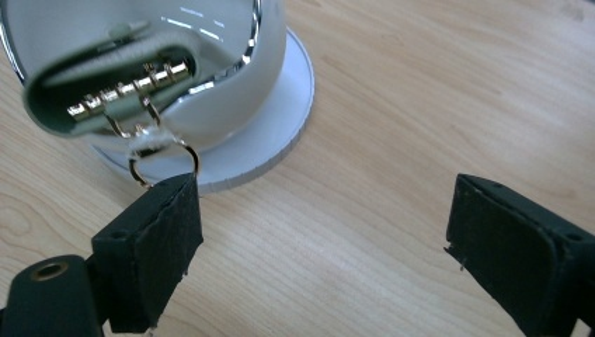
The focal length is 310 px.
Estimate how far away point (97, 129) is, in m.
0.119
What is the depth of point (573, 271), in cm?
6.0
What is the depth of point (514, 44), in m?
0.285
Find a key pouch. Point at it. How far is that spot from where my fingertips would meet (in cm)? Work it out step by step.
Where the fingertips would meet: pixel (321, 186), depth: about 11.2 cm
Key pouch: pixel (108, 63), depth: about 11.5 cm
Ahead = object depth - fingertip depth = 11.5 - 11.2 = 0.3 cm
Right of the fingertips: about -8.0 cm
Down from the fingertips: about -4.6 cm
Straight-line distance = sqrt(ahead^2 + right^2 + down^2) = sqrt(0.3^2 + (-8.0)^2 + (-4.6)^2) = 9.2 cm
